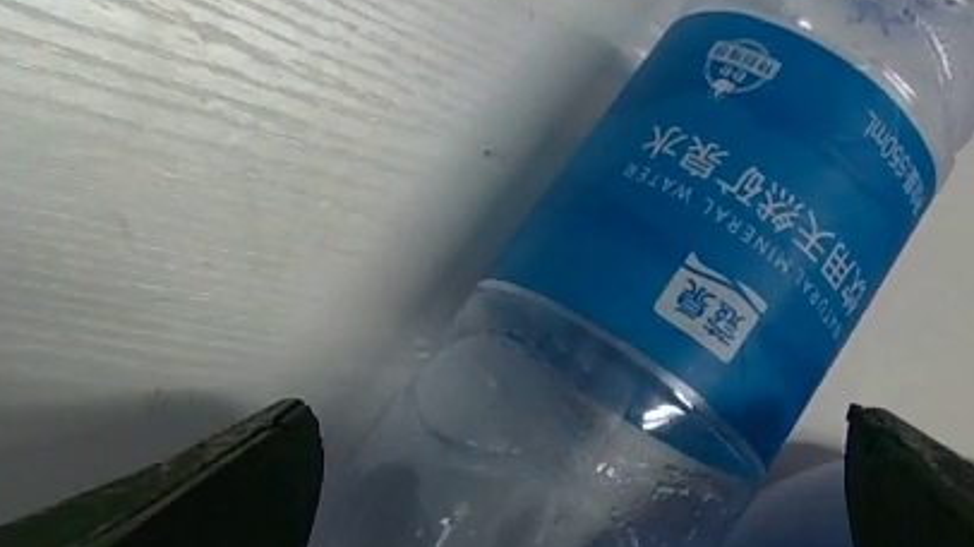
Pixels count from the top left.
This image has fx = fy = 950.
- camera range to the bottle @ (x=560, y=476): 15 centimeters
